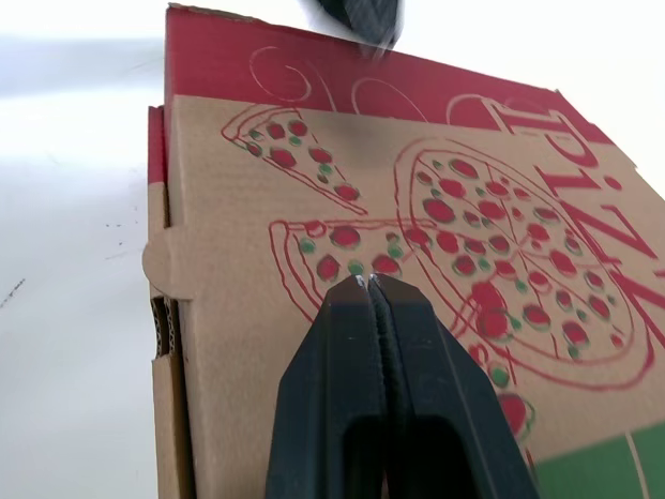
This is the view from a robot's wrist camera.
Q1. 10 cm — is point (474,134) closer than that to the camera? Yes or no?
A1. No

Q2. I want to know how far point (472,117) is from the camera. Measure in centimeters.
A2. About 18.2 cm

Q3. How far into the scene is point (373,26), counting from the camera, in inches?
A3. About 4.2 in

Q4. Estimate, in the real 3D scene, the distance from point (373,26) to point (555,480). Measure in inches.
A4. About 4.6 in

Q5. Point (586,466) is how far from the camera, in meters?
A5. About 0.098 m

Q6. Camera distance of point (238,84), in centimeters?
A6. About 14.3 cm

